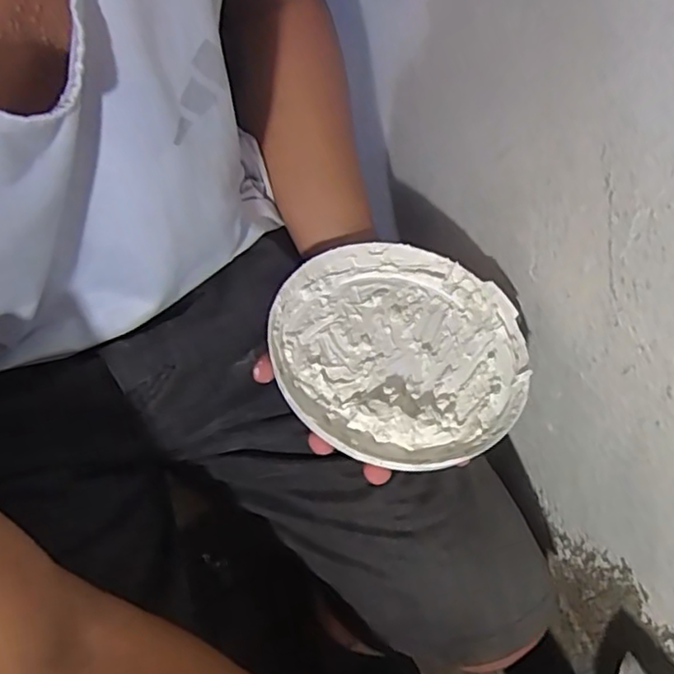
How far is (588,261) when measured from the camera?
0.383m

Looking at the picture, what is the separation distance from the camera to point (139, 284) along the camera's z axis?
0.377m

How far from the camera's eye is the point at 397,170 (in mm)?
674

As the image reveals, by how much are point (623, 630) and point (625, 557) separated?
56 mm

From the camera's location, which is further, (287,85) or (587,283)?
(287,85)

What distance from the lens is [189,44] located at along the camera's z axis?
0.298 meters

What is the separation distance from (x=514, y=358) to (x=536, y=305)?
0.164ft

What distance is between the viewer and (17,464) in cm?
38.2

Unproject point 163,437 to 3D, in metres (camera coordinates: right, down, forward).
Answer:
(-0.111, 0.064, 0.401)

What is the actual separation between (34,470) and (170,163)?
207 millimetres

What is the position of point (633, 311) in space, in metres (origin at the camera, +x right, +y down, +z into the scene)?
(0.165, -0.014, 0.351)

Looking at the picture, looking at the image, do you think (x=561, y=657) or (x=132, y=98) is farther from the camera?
(x=561, y=657)

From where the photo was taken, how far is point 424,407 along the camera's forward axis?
394mm

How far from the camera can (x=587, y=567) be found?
1.513ft

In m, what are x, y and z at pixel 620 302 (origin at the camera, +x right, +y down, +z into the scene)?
(0.163, -0.020, 0.361)

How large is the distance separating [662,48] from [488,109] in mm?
185

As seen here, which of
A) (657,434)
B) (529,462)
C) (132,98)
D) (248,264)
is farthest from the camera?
(529,462)

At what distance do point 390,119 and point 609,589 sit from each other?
48.0 centimetres

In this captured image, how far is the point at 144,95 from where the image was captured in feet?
0.965

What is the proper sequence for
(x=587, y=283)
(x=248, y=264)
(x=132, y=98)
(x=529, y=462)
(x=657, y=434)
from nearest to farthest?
(x=132, y=98) < (x=657, y=434) < (x=587, y=283) < (x=248, y=264) < (x=529, y=462)

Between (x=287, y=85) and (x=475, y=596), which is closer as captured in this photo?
(x=475, y=596)

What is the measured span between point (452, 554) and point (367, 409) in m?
0.116

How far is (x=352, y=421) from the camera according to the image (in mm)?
387
